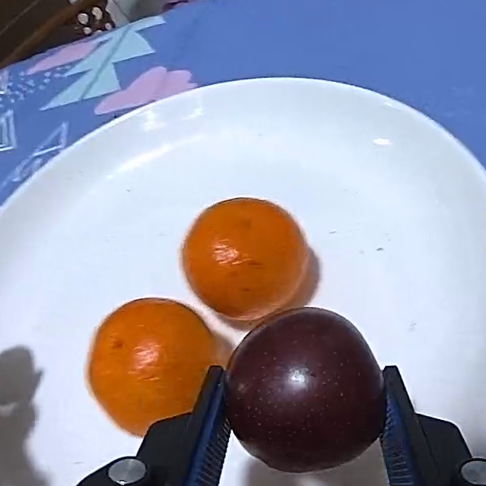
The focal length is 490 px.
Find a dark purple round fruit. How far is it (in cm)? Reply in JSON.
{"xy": [305, 390], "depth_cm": 10.2}
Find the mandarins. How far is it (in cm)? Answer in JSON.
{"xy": [152, 363], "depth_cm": 14.0}
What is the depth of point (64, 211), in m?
0.24
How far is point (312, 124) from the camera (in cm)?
23.5
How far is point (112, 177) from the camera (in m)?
0.26
